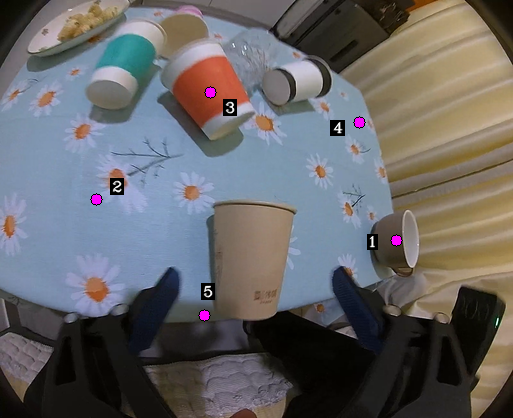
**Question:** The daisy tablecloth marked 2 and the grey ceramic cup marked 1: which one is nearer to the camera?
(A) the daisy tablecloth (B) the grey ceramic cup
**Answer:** (A) the daisy tablecloth

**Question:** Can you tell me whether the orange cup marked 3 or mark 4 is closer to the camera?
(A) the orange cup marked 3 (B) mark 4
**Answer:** (A) the orange cup marked 3

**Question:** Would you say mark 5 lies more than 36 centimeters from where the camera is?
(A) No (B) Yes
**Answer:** (A) No

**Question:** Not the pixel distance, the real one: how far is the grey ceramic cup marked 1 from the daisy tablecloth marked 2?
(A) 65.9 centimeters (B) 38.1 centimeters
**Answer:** (B) 38.1 centimeters

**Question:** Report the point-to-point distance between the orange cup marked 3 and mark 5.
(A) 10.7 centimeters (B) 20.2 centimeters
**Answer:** (B) 20.2 centimeters

